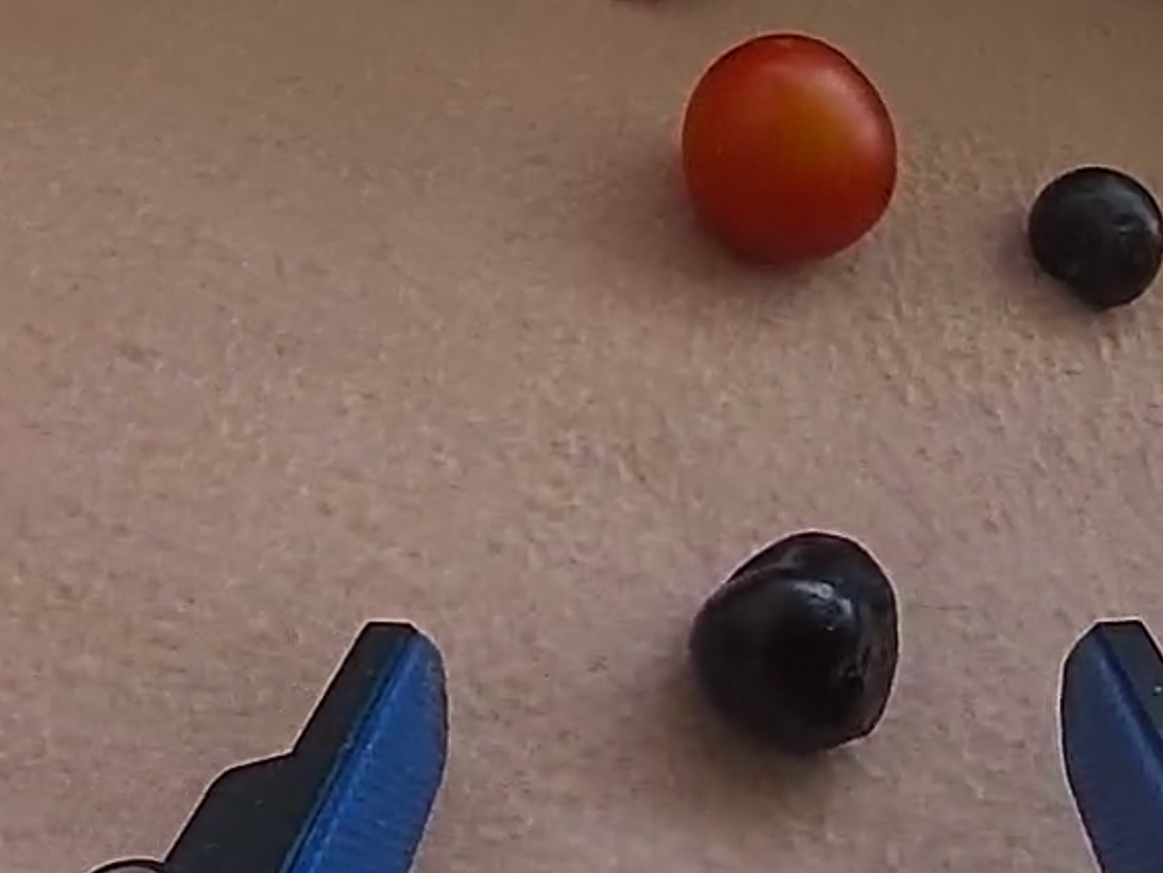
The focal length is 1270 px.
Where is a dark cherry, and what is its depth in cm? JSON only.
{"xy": [797, 637], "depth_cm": 13.3}
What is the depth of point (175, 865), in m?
0.08
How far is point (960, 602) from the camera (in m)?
0.16
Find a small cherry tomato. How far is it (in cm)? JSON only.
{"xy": [785, 145], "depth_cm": 17.6}
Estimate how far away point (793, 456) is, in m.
0.17
